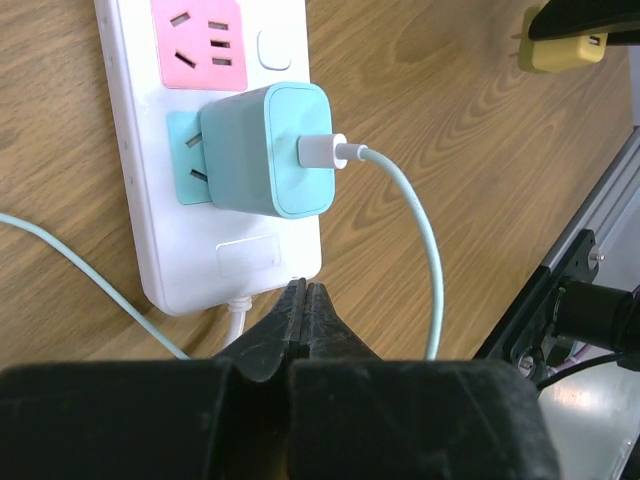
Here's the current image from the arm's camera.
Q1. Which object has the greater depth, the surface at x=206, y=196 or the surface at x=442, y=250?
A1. The surface at x=442, y=250

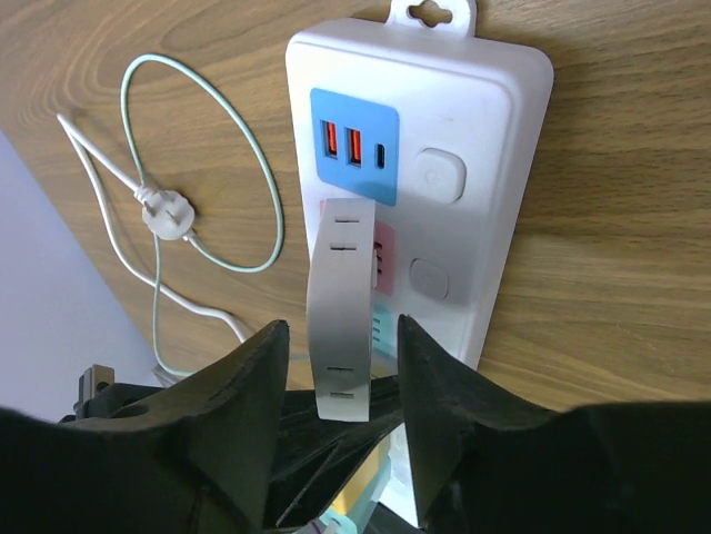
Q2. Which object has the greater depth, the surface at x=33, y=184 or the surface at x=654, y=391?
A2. The surface at x=33, y=184

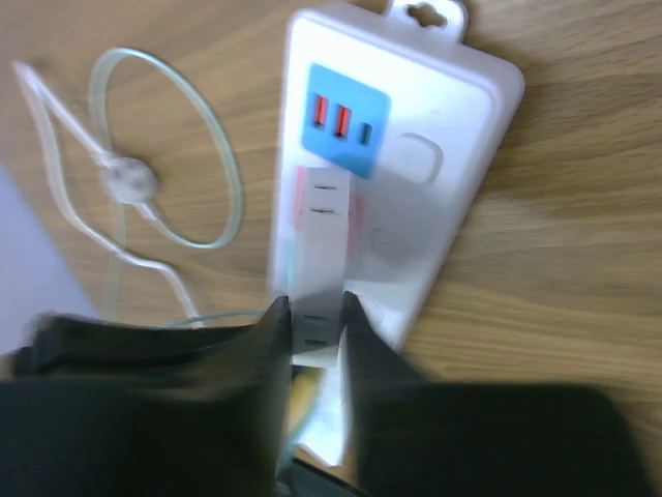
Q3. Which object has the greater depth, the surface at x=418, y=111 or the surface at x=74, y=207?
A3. The surface at x=74, y=207

